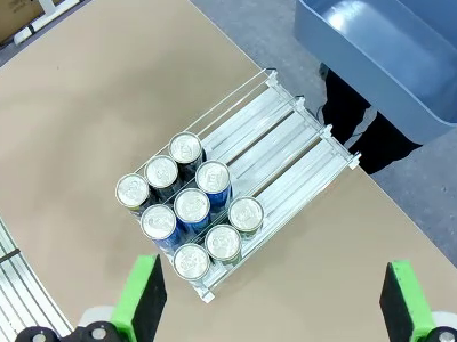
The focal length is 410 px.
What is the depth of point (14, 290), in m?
0.76
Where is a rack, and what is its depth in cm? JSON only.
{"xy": [281, 155], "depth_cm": 75.9}
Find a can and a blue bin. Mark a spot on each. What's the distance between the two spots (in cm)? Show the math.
Can: at (246, 209), depth ≈ 58.4 cm
Blue bin: at (377, 17), depth ≈ 60.3 cm
Offset across the image ≈ 35.6 cm
Depth offset = 60.3 - 58.4 = 1.9 cm
Straight-line distance = sqrt(offset across the image^2 + depth offset^2) = sqrt(35.6^2 + 1.9^2) = 35.7 cm
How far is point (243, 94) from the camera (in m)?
0.80
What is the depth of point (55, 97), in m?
0.77
